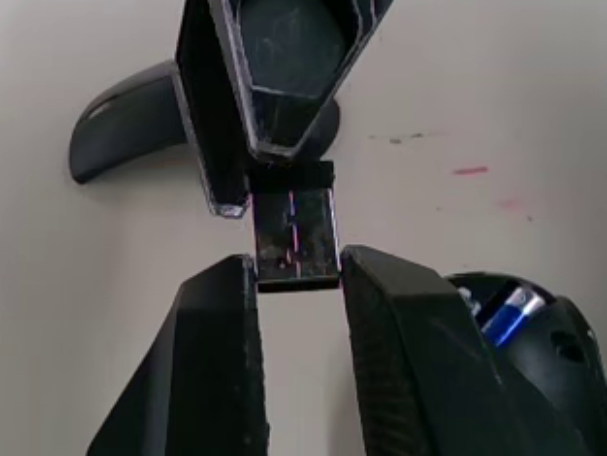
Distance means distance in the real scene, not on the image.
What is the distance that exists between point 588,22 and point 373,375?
0.868 feet

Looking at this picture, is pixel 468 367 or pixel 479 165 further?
pixel 479 165

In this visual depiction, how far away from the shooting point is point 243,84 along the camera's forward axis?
3.44 inches

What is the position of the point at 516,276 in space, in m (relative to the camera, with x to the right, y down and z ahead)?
(0.058, 0.013, 0.219)

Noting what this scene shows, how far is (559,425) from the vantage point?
6.7 centimetres

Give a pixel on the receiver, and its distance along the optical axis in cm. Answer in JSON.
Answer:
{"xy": [295, 239], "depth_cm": 9.9}

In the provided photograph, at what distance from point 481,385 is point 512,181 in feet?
0.672

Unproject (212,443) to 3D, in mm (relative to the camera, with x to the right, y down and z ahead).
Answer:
(-8, 18, 64)

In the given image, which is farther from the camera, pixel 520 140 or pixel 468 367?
pixel 520 140

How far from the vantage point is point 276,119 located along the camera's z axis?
8.9cm

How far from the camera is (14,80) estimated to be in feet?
1.162

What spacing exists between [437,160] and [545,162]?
0.036m

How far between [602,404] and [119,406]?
0.482 feet

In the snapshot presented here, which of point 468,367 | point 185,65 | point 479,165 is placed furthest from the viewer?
point 479,165

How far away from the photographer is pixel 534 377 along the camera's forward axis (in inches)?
7.56

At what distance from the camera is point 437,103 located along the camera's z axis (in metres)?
0.296

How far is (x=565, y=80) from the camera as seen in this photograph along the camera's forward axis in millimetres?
292

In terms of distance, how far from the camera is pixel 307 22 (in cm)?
8.7
